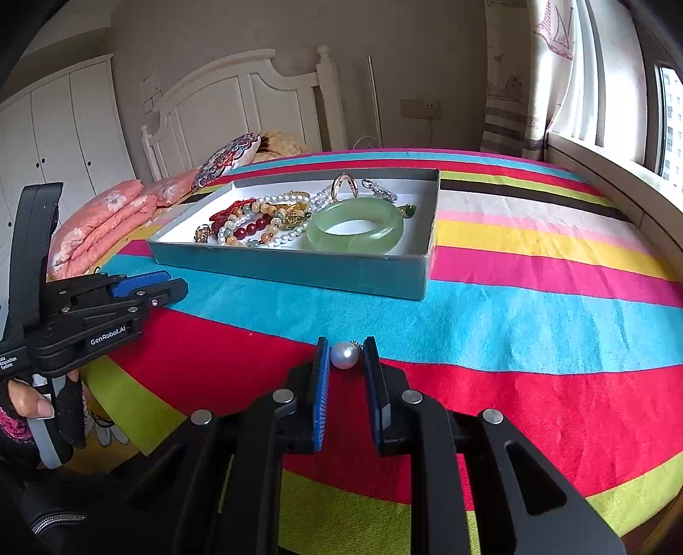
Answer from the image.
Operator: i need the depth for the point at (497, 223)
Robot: Maybe 22 cm.
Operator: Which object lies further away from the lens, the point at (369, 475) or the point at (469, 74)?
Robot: I'd go with the point at (469, 74).
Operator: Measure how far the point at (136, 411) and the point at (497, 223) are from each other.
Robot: approx 33 cm
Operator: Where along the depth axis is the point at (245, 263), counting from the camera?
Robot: Maybe 19 cm.
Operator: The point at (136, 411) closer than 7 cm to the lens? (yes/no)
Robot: No
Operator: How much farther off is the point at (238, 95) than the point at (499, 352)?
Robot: The point at (238, 95) is 93 cm farther back.
